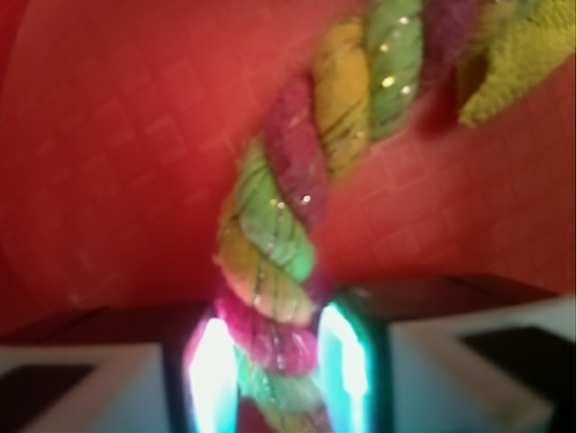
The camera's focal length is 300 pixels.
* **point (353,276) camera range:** 0.070 meters.
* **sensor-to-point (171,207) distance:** 0.066 meters.
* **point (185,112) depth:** 0.062 meters.
